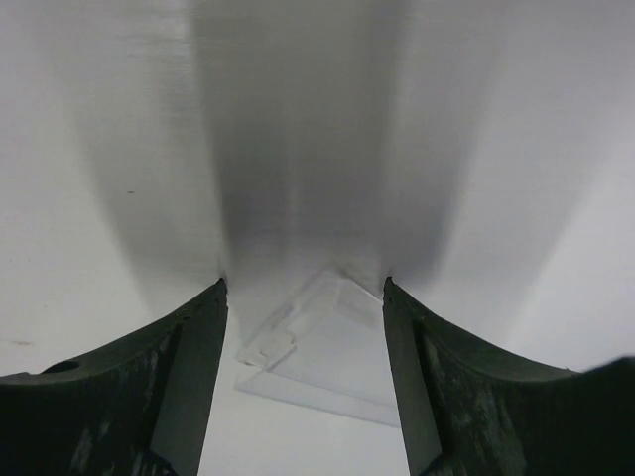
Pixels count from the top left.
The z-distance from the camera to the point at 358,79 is 10 cm.
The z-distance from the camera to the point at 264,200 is 13 cm.
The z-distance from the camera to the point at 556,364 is 19 cm.
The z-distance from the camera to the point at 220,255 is 14 cm.
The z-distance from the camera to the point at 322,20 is 9 cm.
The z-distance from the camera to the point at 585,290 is 15 cm.
